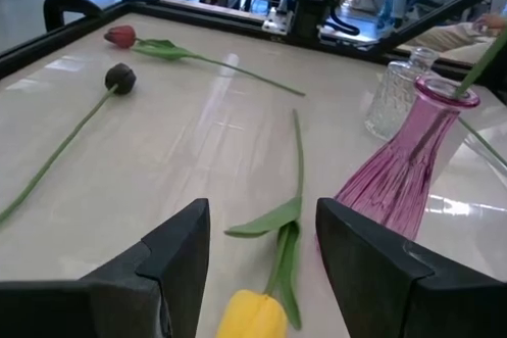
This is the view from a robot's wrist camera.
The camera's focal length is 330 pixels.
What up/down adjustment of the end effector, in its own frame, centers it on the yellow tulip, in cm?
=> Down by 9.5 centimetres.
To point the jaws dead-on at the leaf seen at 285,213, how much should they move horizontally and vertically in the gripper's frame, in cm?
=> Right by 3.1 centimetres and down by 7.5 centimetres.
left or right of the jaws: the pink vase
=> Right.
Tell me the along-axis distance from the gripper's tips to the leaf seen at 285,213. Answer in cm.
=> Roughly 13.4 centimetres.
